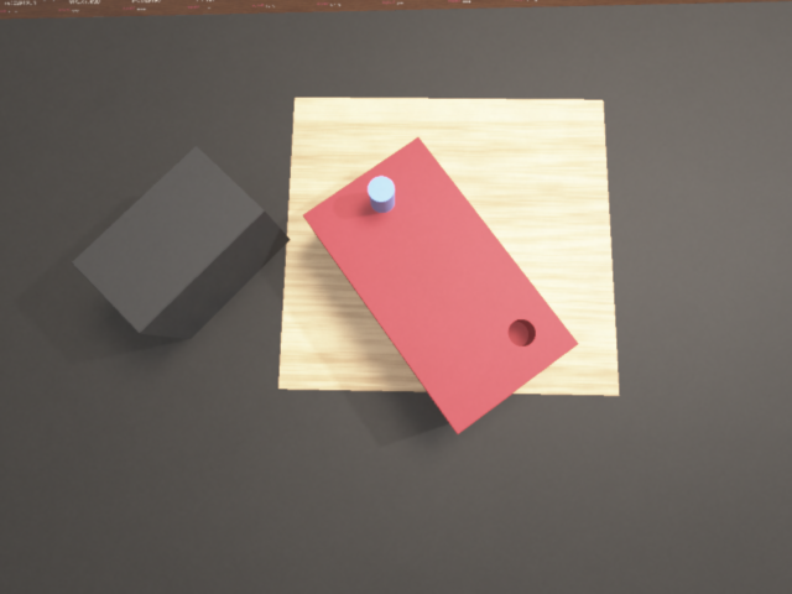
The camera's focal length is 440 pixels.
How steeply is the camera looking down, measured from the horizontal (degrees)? 81 deg
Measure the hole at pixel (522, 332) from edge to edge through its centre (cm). 1.8 centimetres
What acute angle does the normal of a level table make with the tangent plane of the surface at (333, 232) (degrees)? 90 deg
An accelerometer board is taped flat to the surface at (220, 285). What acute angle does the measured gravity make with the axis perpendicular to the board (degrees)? 90 deg
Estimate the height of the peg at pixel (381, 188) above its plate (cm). 2.2 centimetres
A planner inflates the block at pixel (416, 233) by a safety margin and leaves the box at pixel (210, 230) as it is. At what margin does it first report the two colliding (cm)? 2.0 centimetres
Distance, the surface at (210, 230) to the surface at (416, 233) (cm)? 13.3 centimetres
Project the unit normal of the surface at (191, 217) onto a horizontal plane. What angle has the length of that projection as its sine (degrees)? 0 deg
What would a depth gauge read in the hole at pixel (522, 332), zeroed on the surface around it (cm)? 1.7 centimetres
